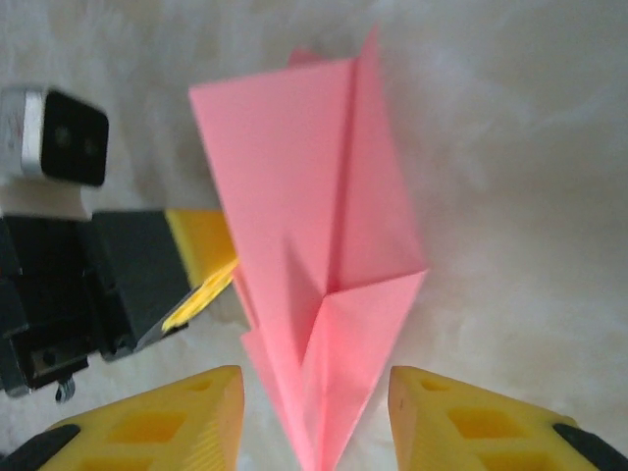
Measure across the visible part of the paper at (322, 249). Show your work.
Real span ≈ 14.4 cm
Endpoints: (284, 70), (359, 418)
Span in pixels = √((359 - 284)² + (418 - 70)²) = 356 px
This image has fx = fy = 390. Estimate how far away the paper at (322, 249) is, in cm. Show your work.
Depth = focal length × real span / span in pixels = 390 × 14.4 / 356 = 15.8 cm
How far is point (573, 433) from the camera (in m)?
0.061
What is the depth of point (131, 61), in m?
0.263
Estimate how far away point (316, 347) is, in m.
0.160
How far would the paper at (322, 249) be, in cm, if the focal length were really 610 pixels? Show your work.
Depth = focal length × real span / span in pixels = 610 × 14.4 / 356 = 24.7 cm
